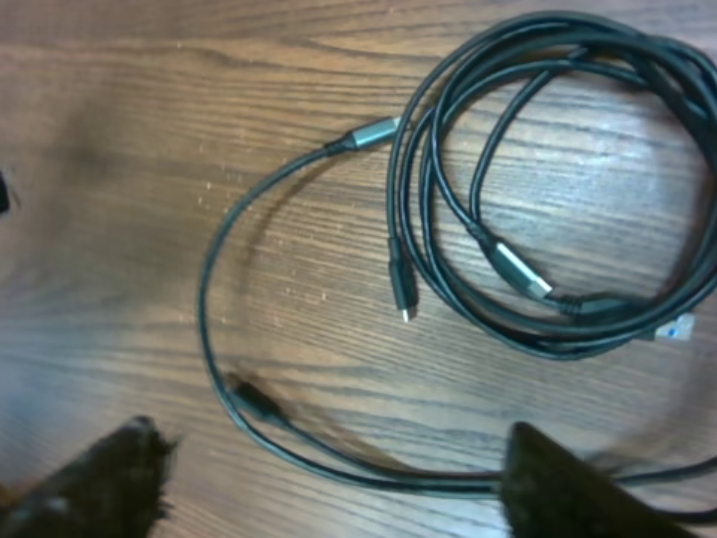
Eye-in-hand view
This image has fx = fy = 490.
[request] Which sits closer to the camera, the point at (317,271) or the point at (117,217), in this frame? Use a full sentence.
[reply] Out of the point at (317,271) and the point at (117,217), closest to the camera is the point at (317,271).
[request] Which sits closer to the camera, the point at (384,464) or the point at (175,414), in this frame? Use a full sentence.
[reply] Out of the point at (384,464) and the point at (175,414), closest to the camera is the point at (384,464).
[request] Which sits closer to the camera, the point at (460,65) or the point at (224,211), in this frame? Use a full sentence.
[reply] Out of the point at (460,65) and the point at (224,211), closest to the camera is the point at (460,65).
